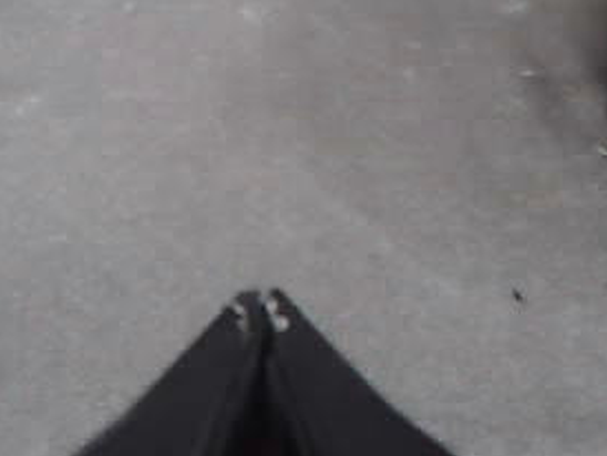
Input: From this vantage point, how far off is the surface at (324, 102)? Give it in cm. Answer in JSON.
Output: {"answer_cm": 40.1}
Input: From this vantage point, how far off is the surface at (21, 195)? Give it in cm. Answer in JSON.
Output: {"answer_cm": 35.4}
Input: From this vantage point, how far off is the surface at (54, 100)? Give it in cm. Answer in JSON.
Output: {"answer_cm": 40.5}
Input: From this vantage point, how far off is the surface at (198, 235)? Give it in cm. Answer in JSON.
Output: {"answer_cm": 33.7}
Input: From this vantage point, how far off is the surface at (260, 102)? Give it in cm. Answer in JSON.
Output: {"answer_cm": 40.1}
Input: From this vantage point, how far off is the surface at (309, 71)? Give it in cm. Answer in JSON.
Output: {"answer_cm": 42.0}
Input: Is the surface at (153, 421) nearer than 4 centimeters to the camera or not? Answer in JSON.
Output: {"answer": false}
